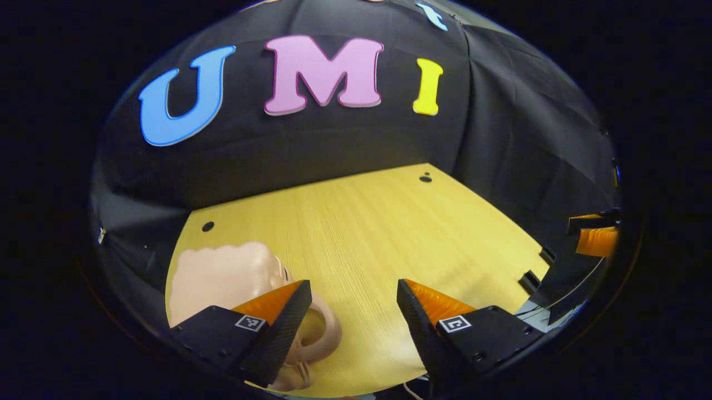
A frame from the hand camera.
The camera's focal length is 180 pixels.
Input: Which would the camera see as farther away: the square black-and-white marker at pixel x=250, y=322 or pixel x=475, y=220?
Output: pixel x=475, y=220
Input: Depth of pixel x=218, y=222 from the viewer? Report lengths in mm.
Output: 394 mm
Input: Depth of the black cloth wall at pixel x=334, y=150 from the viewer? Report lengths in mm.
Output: 529 mm
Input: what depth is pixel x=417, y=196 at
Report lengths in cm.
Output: 50.8 cm
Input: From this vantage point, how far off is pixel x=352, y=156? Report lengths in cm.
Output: 56.5 cm
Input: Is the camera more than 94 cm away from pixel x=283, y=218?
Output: no
